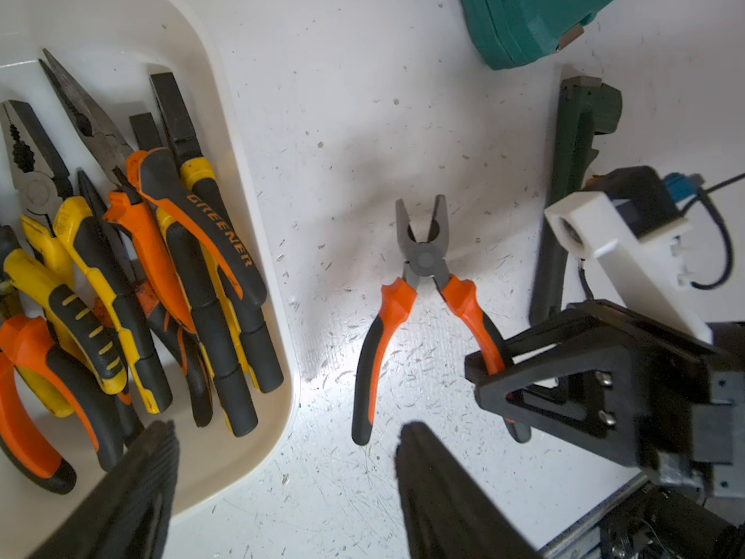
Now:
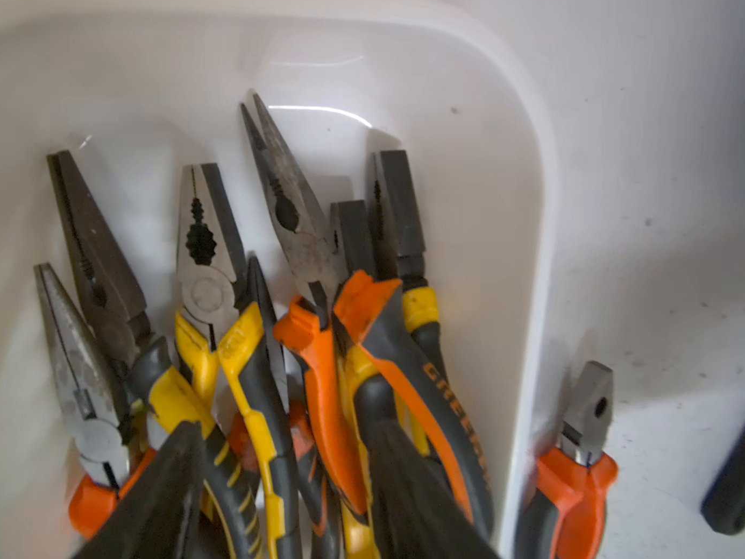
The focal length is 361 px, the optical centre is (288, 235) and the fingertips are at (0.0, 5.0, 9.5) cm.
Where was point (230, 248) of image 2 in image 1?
[45, 155]
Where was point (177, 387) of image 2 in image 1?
[26, 260]
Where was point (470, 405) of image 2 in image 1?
[239, 226]
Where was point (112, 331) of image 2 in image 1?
out of view
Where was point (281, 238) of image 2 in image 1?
[87, 145]
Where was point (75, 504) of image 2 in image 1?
out of view
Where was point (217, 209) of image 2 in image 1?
[28, 129]
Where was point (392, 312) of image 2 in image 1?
[156, 164]
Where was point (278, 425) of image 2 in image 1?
[116, 278]
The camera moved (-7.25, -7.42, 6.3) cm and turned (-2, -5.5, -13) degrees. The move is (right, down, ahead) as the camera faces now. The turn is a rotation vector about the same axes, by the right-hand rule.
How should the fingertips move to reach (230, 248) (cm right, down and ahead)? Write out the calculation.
Same point in image 1: (45, 155)
Lens distortion: small
Corrected for the turn = (45, 155) rotated by (2, 5.5, 13) degrees = (114, 100)
Disparity in y = 100 - 248 = -148 px
Pixels from centre = 100 - 235 = -135 px
Depth = (focal length * move down - pixels from centre * move ahead) / disparity = (361 * (-7.42) - (-135) * 6.3) / (-148) = (-2678.62 - (-850.5)) / (-148) = -1828.12 / (-148) = 12.4 cm
Right of the camera = (x - centre x) * depth / focal length = (230 - 288) * 12.4 / 361 = -2.0 cm
Down from the camera = (y - centre y) * depth / focal length = (248 - 235) * 12.4 / 361 = 0.4 cm
From the fingertips = (right, down, depth) - fingertips = (-2.0, 0.4, 12.4) - (0.0, 5.0, 9.5) = (-2.0, -4.6, 2.9) cm
Between the fingers? no
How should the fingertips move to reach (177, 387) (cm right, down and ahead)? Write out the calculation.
Same point in image 1: (26, 260)
Lens distortion: small
Corrected for the turn = (26, 260) rotated by (2, 5.5, 13) degrees = (78, 194)
Disparity in y = 194 - 387 = -193 px
Pixels from centre = 194 - 235 = -41 px
Depth = (focal length * move down - pixels from centre * move ahead) / disparity = (361 * (-7.42) - (-41) * 6.3) / (-193) = (-2678.62 - (-258.3)) / (-193) = -2420.32 / (-193) = 12.5 cm
Right of the camera ≈ -3.9 cm
Down from the camera ≈ 4.9 cm
From the fingertips = (right, down, depth) - fingertips = (-3.9, 4.9, 12.5) - (0.0, 5.0, 9.5) = (-3.9, -0.1, 3.0) cm
Between the fingers? no
